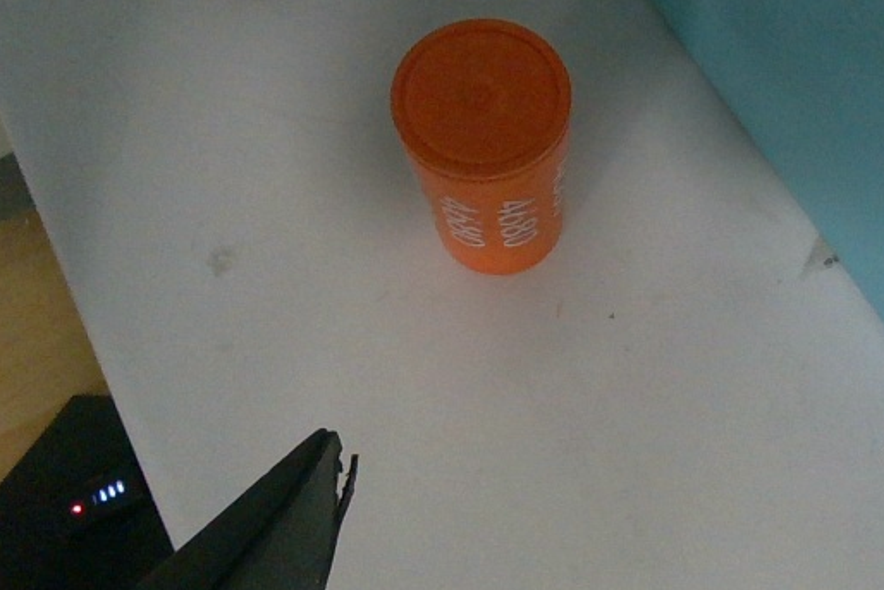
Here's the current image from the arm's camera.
- Estimate the straight-line distance from the gripper tips to the cylinder. I need it in centimeters. Number only.
= 8.7
